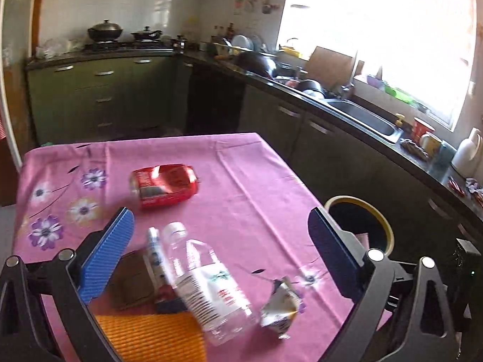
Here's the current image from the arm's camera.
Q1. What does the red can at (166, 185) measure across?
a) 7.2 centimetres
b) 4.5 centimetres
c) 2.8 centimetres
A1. a

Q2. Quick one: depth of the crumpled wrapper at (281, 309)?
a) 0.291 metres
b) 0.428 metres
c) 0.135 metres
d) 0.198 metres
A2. d

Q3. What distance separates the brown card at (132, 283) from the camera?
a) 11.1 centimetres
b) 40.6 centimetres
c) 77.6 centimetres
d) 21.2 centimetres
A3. d

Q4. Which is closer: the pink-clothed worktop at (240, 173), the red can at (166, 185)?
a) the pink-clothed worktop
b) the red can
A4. b

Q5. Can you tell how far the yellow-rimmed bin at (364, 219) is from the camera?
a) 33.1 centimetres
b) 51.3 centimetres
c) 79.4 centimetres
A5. b

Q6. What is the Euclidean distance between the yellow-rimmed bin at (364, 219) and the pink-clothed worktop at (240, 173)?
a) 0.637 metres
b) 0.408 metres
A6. b

